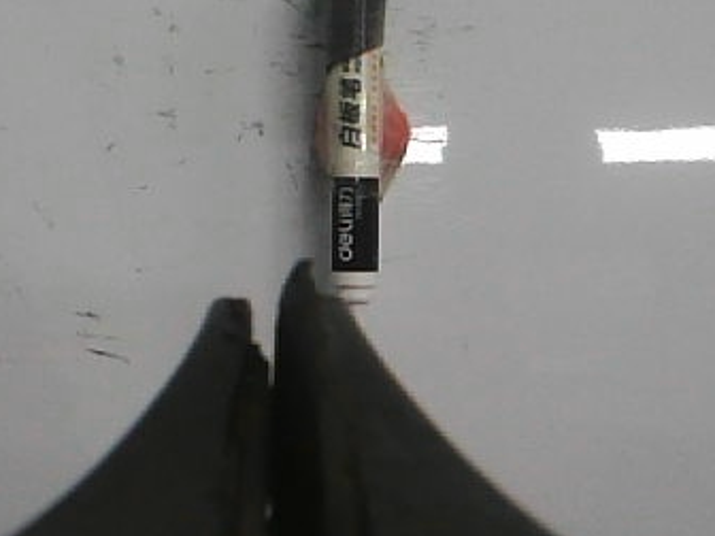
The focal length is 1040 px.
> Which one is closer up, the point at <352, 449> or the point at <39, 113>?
point at <352, 449>
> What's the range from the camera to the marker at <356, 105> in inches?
12.0
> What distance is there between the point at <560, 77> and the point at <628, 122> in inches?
1.0
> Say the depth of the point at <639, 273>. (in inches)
13.3
